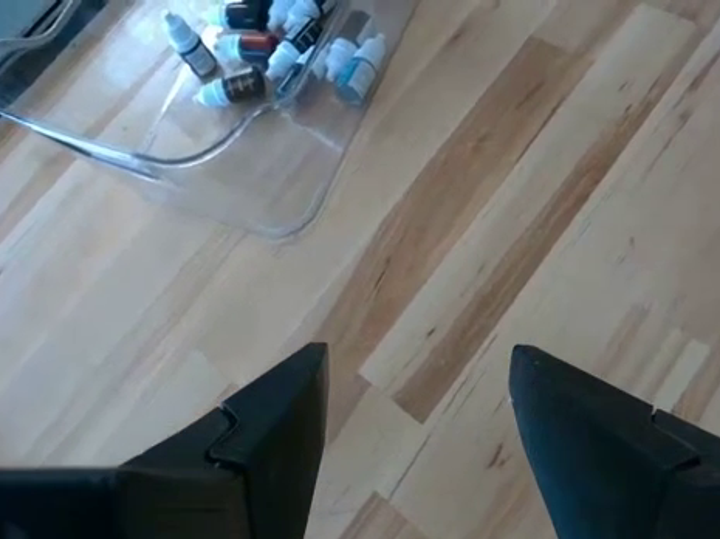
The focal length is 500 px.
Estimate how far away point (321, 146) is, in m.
0.32
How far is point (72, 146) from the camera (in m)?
0.37
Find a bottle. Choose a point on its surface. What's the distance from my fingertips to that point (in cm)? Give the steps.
Where the fingertips would meet: at (428, 371), depth ≈ 11.0 cm
Bottle: at (355, 79), depth ≈ 31.4 cm
Forward = object depth - fingertip depth = 31.4 - 11.0 = 20.4 cm
Right of the fingertips ≈ -2.7 cm
Down from the fingertips ≈ -14.7 cm
Distance = sqrt(forward^2 + right^2 + down^2) = sqrt(20.4^2 + (-2.7)^2 + (-14.7)^2) = 25.3 cm
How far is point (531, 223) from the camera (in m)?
0.28
